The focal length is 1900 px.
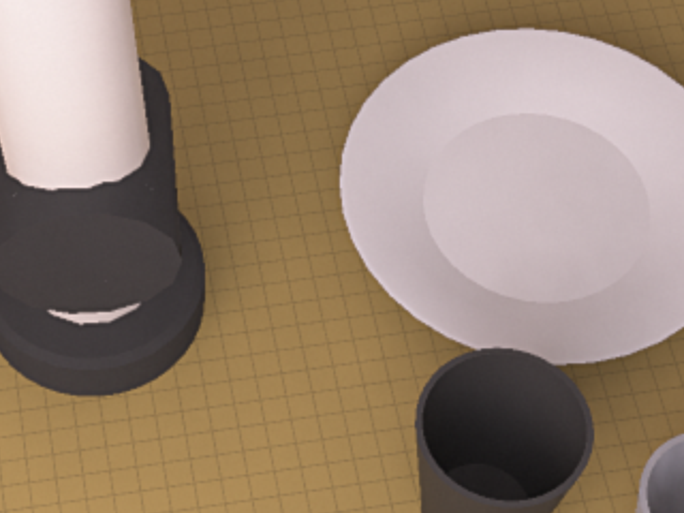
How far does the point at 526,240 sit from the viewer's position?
961 millimetres

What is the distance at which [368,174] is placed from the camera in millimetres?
963

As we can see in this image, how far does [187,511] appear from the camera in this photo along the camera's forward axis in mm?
875

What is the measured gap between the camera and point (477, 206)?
38.20 inches

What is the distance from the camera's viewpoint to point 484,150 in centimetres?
98.9

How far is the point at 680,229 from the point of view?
3.159 ft

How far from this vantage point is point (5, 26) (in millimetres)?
700
